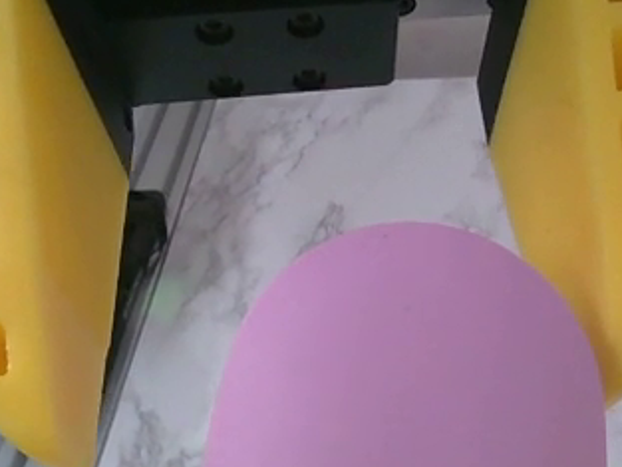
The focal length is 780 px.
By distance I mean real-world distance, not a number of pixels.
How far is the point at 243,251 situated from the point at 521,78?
44.4 centimetres

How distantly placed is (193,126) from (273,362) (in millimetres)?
606

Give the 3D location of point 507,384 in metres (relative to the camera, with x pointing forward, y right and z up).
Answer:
(0.074, 0.019, -0.015)

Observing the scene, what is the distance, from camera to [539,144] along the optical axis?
105 millimetres

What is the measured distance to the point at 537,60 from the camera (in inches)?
4.07

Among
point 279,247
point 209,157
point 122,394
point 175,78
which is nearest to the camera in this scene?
point 175,78

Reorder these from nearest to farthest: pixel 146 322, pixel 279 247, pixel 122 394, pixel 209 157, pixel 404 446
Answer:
pixel 404 446 → pixel 122 394 → pixel 146 322 → pixel 279 247 → pixel 209 157

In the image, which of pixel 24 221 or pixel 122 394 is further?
pixel 122 394

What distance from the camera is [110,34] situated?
5.32 inches

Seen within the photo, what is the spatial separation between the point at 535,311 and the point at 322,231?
1.556ft

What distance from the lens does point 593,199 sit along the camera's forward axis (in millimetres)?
87

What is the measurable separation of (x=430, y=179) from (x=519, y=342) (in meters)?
0.506

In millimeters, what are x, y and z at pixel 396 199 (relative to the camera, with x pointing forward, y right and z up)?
(564, 63, 25)

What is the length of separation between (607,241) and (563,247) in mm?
12

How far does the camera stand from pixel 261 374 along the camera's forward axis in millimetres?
76

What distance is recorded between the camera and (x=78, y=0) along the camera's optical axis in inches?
4.77

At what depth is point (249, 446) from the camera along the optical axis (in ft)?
0.242

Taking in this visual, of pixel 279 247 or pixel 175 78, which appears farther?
pixel 279 247

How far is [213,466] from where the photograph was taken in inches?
2.94

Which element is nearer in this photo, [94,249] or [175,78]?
[94,249]

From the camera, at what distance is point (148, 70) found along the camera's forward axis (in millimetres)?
143

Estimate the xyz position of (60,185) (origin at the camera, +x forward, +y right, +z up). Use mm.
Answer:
(100, -31, 6)

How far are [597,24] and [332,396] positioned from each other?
54mm
